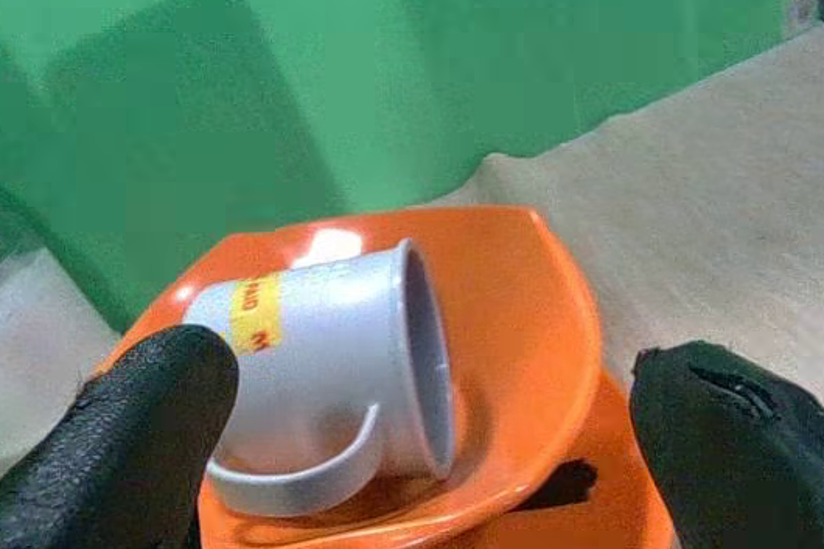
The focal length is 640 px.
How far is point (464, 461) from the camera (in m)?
0.217
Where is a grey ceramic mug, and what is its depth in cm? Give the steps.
Position in the image: (330, 360)
Endpoints: (294, 268), (348, 499)
Apparent span = √((348 - 294)² + (499 - 268)²) = 237 px
True span ≈ 7.9 cm
Depth = focal length × true span / apparent span = 640 × 7.9 / 237 = 21.3 cm
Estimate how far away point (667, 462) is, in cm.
9.1
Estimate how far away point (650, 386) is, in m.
0.095
